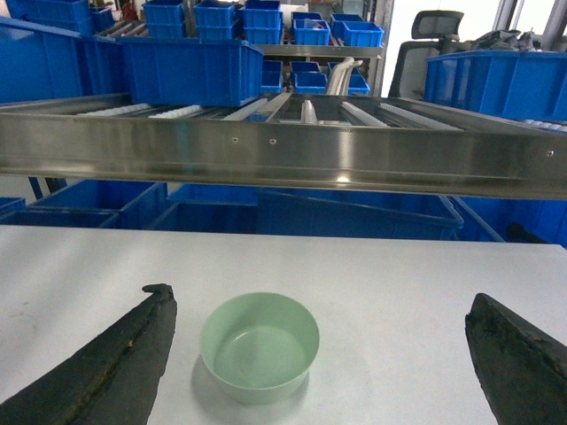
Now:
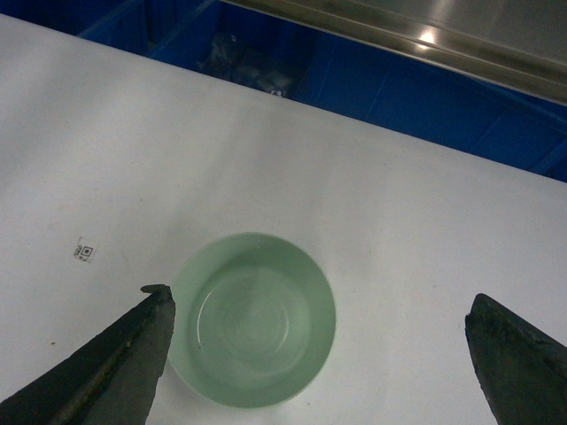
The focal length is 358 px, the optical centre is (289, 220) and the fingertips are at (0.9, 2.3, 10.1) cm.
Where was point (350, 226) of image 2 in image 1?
[312, 291]
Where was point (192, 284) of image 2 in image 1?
[216, 333]
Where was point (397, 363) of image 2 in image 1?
[373, 364]
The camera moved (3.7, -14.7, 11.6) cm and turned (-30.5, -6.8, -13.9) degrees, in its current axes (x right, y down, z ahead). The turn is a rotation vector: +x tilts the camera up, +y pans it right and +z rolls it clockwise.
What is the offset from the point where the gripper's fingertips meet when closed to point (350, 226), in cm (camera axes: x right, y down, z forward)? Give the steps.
Match in image 1: (312, 291)
Lens distortion: small
With the camera's turn undone = (312, 291) rotated by (30.5, 6.8, 13.9) degrees = (363, 106)
Shift in y = 106 − 226 = -120 px
Pixels from centre = 106 − 220 = -114 px
Depth = (focal length × move down − pixels from centre × move ahead) ÷ shift = (358 × (-14.7) − (-114) × 11.6) ÷ (-120) = (-5262.6 − (-1322.4)) ÷ (-120) = -3940.2 ÷ (-120) = 32.8 cm
Right of the camera = (x − centre x) × depth ÷ focal length = (350 − 289) × 32.8 ÷ 358 = 5.6 cm
Down from the camera = (y − centre y) × depth ÷ focal length = (226 − 220) × 32.8 ÷ 358 = 0.5 cm
Offset = (right, down, depth) − fingertips = (5.6, 0.5, 32.8) − (0.9, 2.3, 10.1) = (4.7, -1.8, 22.7) cm
Would closing now pinch that exact spot? no
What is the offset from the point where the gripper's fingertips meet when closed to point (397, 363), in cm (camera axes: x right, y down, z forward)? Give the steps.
Match in image 1: (373, 364)
Lens distortion: small
With the camera's turn undone = (373, 364) rotated by (30.5, 6.8, 13.9) degrees = (398, 189)
Shift in y = 189 − 363 = -174 px
Pixels from centre = 189 − 220 = -31 px
Depth = (focal length × move down − pixels from centre × move ahead) ÷ shift = (358 × (-14.7) − (-31) × 11.6) ÷ (-174) = (-5262.6 − (-359.6)) ÷ (-174) = -4903 ÷ (-174) = 28.2 cm
Right of the camera = (x − centre x) × depth ÷ focal length = (397 − 289) × 28.2 ÷ 358 = 8.5 cm
Down from the camera = (y − centre y) × depth ÷ focal length = (363 − 220) × 28.2 ÷ 358 = 11.3 cm
Offset = (right, down, depth) − fingertips = (8.5, 11.3, 28.2) − (0.9, 2.3, 10.1) = (7.6, 9.0, 18.1) cm
Would closing now pinch that exact spot? no
